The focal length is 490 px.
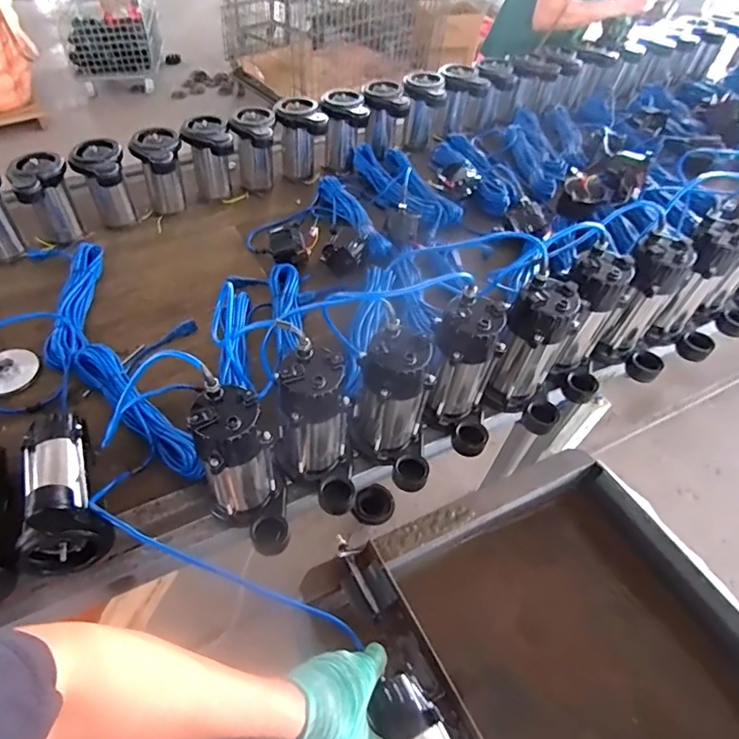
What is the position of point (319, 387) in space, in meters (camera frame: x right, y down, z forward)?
(-0.068, 0.024, 0.636)

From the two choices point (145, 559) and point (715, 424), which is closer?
point (145, 559)

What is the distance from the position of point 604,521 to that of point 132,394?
93.3 cm

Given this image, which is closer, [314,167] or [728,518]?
[314,167]

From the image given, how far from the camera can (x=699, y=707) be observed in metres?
0.773

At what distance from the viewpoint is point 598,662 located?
91.0 centimetres

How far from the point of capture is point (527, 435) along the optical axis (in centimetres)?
133.4

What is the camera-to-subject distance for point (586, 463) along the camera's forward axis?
887mm

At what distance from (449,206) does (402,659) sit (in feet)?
3.355

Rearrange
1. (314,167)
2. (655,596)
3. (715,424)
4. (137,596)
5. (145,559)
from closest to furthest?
(145,559) → (655,596) → (137,596) → (314,167) → (715,424)

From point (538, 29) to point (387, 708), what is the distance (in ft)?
6.770

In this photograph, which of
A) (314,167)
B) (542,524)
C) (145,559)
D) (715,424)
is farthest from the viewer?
(715,424)

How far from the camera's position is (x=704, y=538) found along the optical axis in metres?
1.721

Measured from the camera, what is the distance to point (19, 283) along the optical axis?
3.525 ft

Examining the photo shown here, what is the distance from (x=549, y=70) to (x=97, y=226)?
1.449 metres

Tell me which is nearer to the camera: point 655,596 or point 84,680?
point 84,680

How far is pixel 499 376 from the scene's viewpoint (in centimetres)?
90.5

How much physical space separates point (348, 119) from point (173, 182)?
50.1 cm

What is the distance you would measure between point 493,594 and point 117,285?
1112mm

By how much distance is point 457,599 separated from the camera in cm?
117.6

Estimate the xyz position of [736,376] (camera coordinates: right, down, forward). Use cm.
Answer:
(146.1, 3.3, 218.0)

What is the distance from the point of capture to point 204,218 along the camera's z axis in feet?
4.222

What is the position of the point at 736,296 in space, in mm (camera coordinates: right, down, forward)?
(793, -158, 1189)
